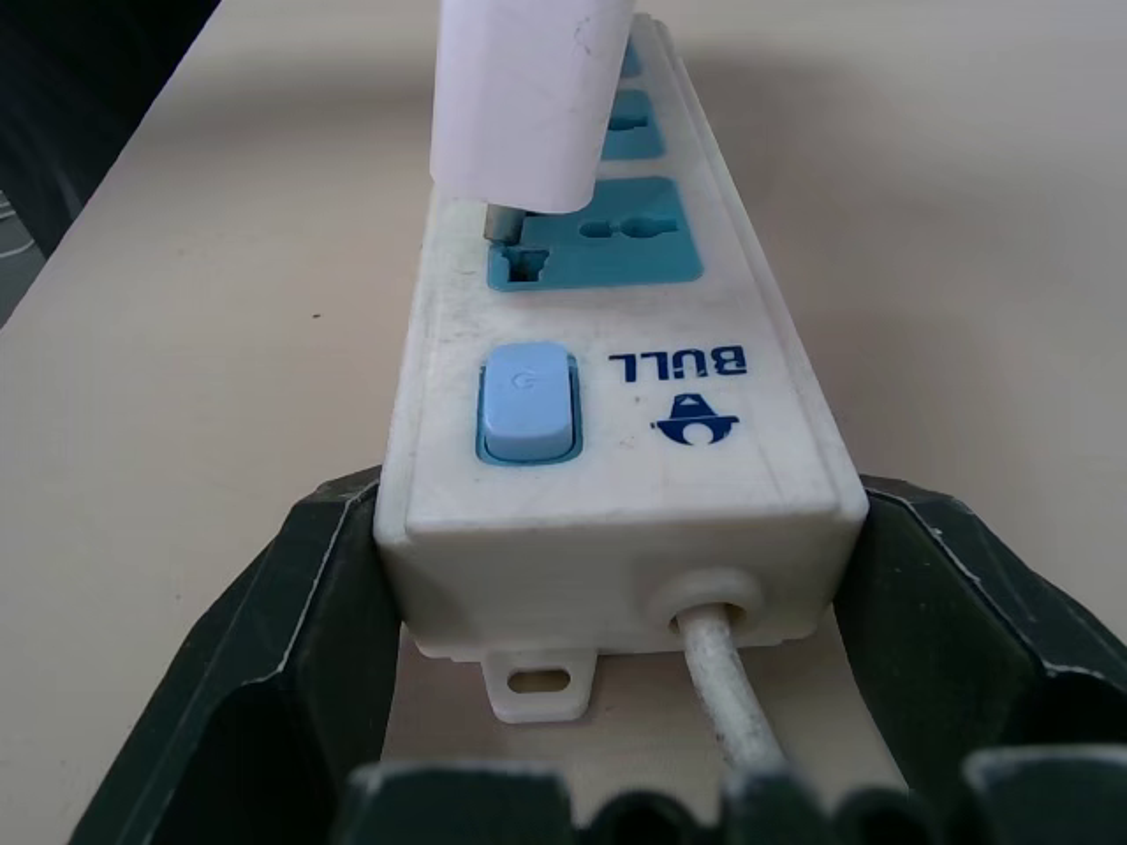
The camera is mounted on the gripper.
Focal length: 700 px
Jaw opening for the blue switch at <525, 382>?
0.011 metres.
